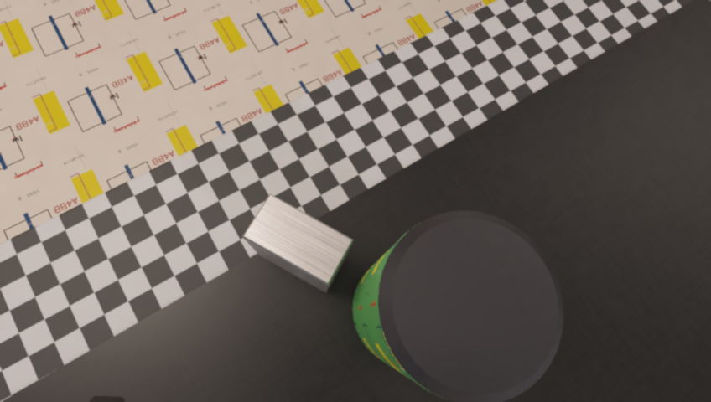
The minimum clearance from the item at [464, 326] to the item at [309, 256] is 0.6 inches.
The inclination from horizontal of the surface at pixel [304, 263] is 0 deg.
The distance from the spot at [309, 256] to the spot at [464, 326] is 3.4 inches.
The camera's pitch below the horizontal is 74 deg.
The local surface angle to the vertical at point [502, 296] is 90 deg.
